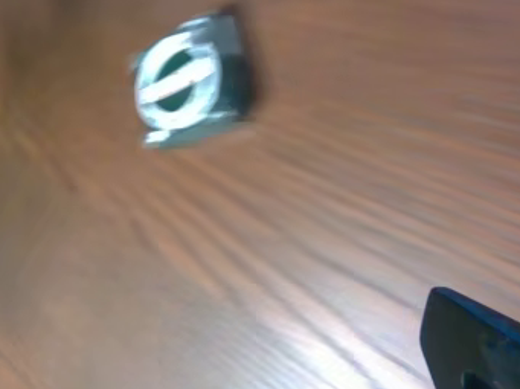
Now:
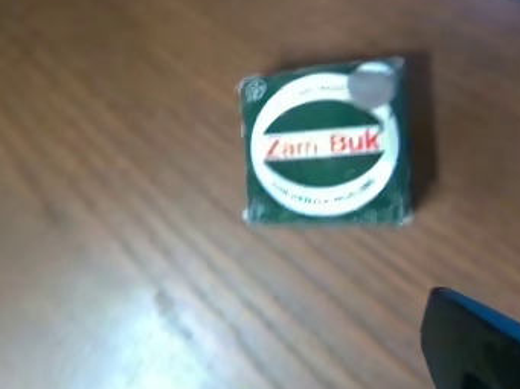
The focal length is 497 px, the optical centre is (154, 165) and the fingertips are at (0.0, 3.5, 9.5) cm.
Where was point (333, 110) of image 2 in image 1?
[182, 56]
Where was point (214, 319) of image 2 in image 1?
[163, 228]
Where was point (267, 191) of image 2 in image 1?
[156, 122]
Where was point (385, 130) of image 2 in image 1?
[212, 59]
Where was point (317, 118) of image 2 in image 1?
[175, 65]
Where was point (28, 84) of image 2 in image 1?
[50, 102]
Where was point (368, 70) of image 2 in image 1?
[191, 25]
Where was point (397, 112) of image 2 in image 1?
[217, 44]
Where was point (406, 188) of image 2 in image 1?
[230, 92]
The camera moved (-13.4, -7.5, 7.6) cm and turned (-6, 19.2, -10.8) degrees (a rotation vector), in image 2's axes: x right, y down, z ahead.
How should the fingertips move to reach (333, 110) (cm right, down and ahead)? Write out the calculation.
In image 1: (182, 56)
Lens distortion: small
Without the rotation = (182, 56) rotated by (6, -19.2, 10.8) degrees = (38, -13)
Shift in x = 38 - 333 = -295 px
Pixels from centre = 38 - 154 = -116 px
Depth = (focal length * move right - pixels from centre * move ahead) / shift = (497 * (-13.4) - (-116) * 7.6) / (-295) = (-6659.8 - (-881.6)) / (-295) = -5778.2 / (-295) = 19.6 cm
Right of the camera = (x - centre x) * depth / focal length = (333 - 154) * 19.6 / 497 = 7.1 cm
Down from the camera = (y - centre y) * depth / focal length = (110 - 165) * 19.6 / 497 = -2.2 cm
From the fingertips = (right, down, depth) - fingertips = (7.1, -2.2, 19.6) - (0.0, 3.5, 9.5) = (7.1, -5.7, 10.1) cm
If I closed now, would that point be between the fingertips? no
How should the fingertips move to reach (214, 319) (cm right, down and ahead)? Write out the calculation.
In image 1: (163, 228)
Lens distortion: small
Without the rotation = (163, 228) rotated by (6, -19.2, 10.8) degrees = (-15, 162)
Shift in x = -15 - 214 = -229 px
Pixels from centre = -15 - 154 = -169 px
Depth = (focal length * move right - pixels from centre * move ahead) / shift = (497 * (-13.4) - (-169) * 7.6) / (-229) = (-6659.8 - (-1284.4)) / (-229) = -5375.4 / (-229) = 23.5 cm
Right of the camera = (x - centre x) * depth / focal length = (214 - 154) * 23.5 / 497 = 2.8 cm
Down from the camera = (y - centre y) * depth / focal length = (319 - 165) * 23.5 / 497 = 7.3 cm
From the fingertips = (right, down, depth) - fingertips = (2.8, 7.3, 23.5) - (0.0, 3.5, 9.5) = (2.8, 3.8, 14.0) cm
If I closed now, would that point be between the fingertips? no
